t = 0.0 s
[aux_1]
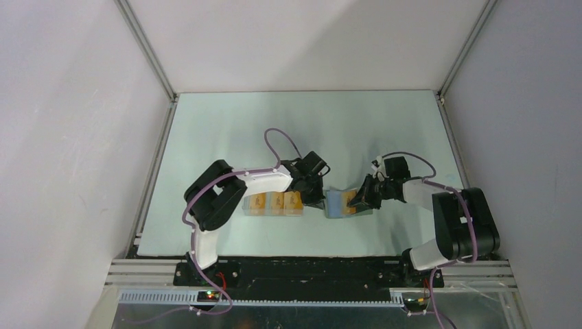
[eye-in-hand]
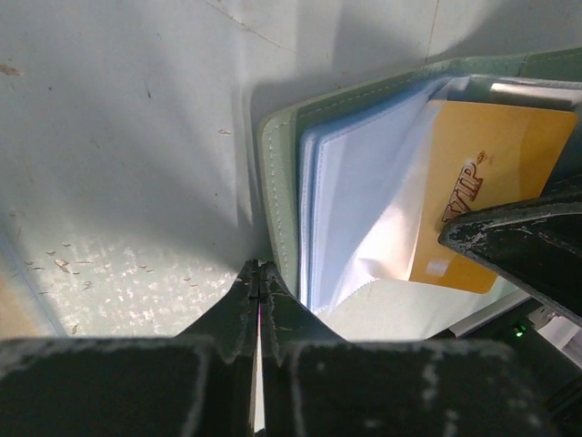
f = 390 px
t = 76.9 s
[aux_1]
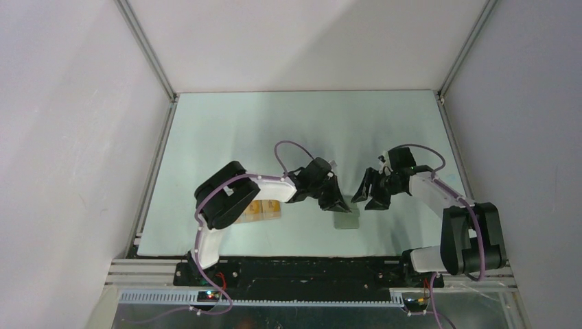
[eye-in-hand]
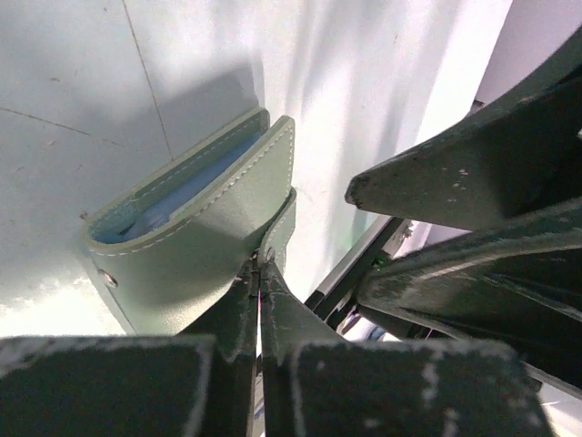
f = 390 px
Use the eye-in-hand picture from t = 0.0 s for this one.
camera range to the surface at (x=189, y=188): 11.3 cm.
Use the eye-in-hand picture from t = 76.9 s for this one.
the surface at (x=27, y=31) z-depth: 6.9 cm.
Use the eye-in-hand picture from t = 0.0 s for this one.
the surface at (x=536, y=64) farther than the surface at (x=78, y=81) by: 7.4 cm.
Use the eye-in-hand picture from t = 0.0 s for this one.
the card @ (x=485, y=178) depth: 15.3 cm.
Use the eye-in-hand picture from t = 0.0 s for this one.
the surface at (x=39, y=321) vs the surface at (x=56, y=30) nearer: The surface at (x=56, y=30).
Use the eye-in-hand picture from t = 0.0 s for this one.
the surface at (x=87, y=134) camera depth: 9.0 cm.
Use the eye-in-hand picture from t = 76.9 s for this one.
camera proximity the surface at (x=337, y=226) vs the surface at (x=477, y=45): The surface at (x=337, y=226).
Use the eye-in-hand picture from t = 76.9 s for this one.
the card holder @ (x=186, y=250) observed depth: 11.6 cm.
